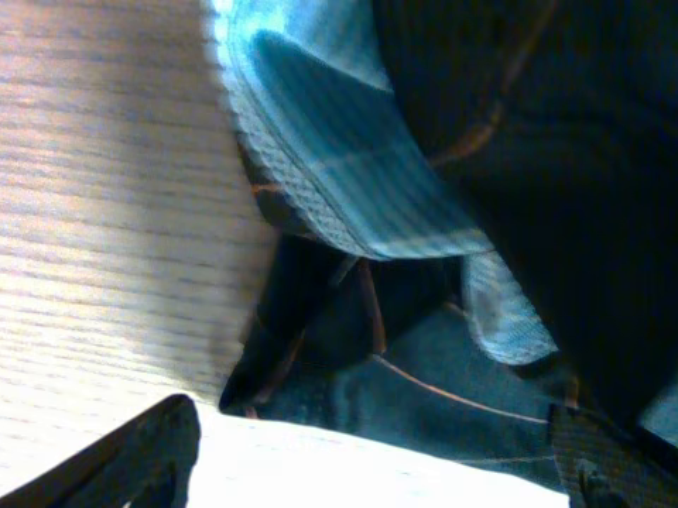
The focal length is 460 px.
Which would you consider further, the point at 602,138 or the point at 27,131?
the point at 27,131

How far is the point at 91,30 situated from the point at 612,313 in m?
0.10

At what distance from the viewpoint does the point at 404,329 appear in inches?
3.56

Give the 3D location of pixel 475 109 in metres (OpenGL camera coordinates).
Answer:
(0.020, 0.021, -0.066)

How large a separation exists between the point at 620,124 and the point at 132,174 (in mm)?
85

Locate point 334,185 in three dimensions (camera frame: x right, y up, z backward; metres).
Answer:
(-0.001, 0.010, -0.071)

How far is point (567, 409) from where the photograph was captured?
8.6 cm

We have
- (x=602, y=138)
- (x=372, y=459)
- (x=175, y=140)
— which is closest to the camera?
(x=602, y=138)

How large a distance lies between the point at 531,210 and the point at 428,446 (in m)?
0.06

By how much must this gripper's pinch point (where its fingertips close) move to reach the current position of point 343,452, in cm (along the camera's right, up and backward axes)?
(-0.6, -1.3, -1.3)

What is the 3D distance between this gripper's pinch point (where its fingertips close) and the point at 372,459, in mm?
19

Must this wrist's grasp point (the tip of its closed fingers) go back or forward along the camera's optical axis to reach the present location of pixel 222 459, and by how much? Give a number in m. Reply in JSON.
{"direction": "forward", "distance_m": 0.021}

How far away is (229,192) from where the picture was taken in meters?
0.09

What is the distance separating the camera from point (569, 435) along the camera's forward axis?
0.08 m

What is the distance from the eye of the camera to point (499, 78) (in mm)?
64

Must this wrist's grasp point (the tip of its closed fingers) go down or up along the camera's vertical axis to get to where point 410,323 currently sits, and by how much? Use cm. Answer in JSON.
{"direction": "up", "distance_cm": 2.0}

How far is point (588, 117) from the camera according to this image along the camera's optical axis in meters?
0.06

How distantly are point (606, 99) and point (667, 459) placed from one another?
0.06 meters

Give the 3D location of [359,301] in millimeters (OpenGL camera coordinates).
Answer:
(4, -9, -90)

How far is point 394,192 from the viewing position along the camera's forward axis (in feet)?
0.23

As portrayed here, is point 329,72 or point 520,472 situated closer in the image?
point 329,72

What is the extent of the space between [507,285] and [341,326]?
34mm

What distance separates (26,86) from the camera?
8.7 cm

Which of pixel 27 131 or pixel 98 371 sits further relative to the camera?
pixel 98 371

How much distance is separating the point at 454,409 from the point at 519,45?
2.79 inches

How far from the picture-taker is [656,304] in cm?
7.4

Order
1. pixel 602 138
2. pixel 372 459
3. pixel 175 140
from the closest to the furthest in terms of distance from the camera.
pixel 602 138, pixel 175 140, pixel 372 459
